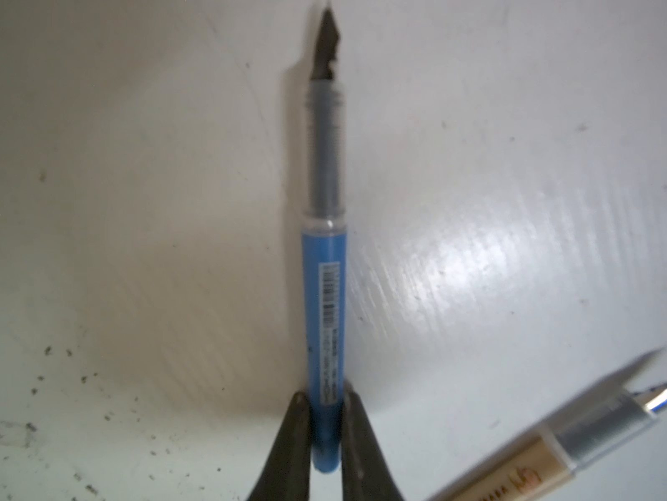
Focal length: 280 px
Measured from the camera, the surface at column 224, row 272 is 8.1 cm away.
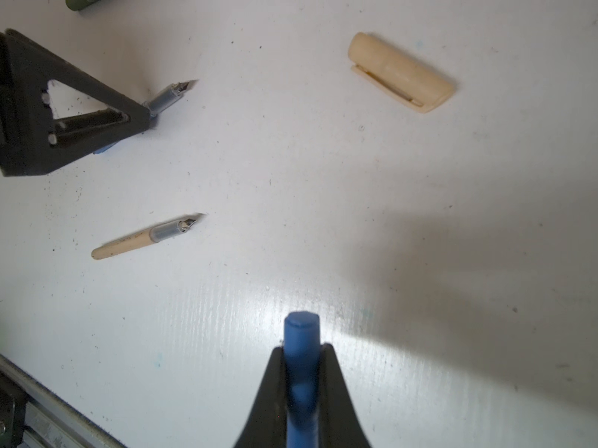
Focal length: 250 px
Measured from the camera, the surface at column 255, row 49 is 16.8 cm away.
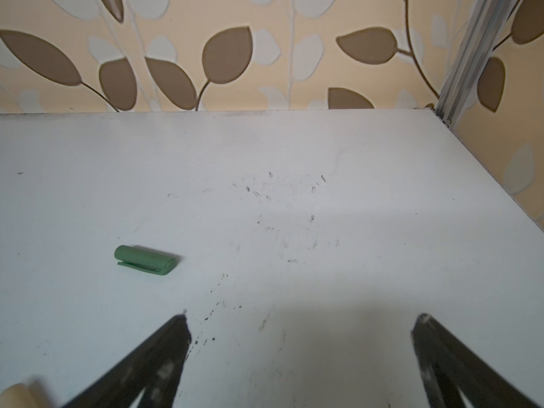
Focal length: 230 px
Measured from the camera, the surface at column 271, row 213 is 26.3 cm away.
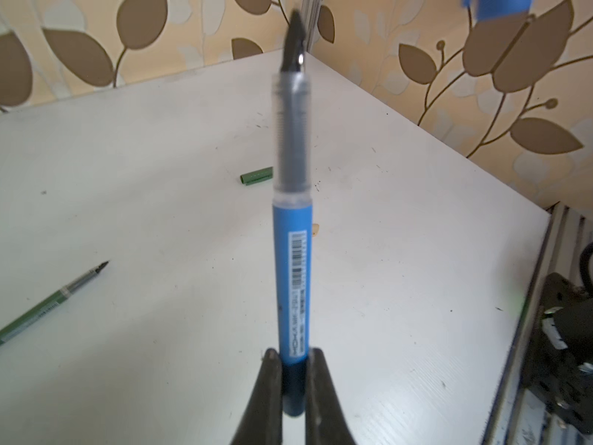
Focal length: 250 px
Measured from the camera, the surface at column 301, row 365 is 8.4 cm away.
